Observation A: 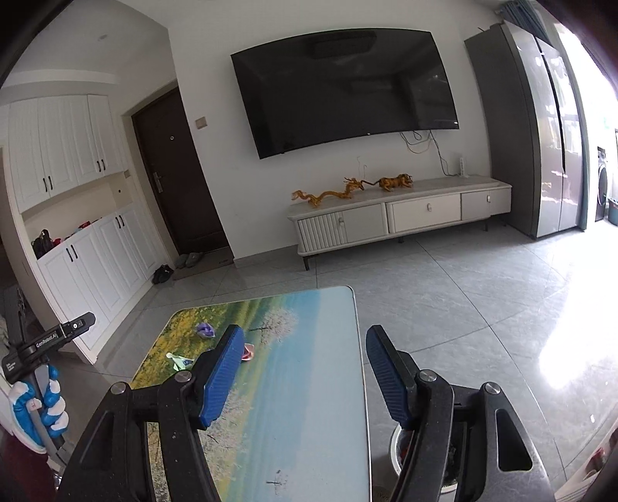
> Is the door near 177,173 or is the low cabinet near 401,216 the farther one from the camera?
door
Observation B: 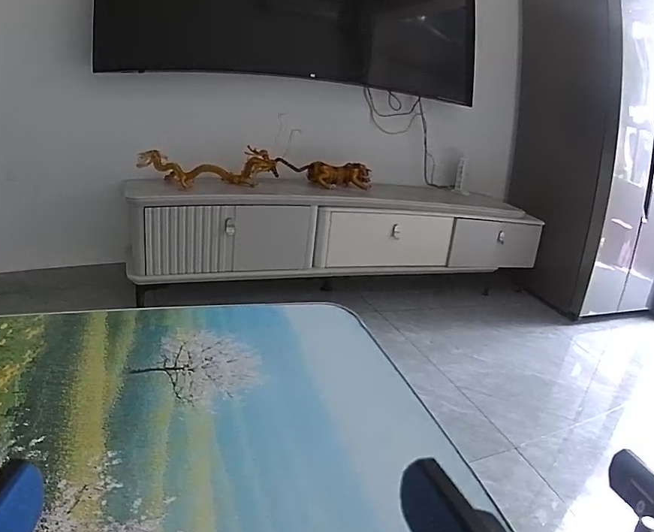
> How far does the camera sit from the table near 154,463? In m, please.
0.28
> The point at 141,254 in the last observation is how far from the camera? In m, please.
1.38
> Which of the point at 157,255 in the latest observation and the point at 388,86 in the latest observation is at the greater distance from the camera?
point at 388,86 in the latest observation
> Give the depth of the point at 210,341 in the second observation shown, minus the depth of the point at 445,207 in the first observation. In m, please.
-0.98
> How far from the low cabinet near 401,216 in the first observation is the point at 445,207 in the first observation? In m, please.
0.36
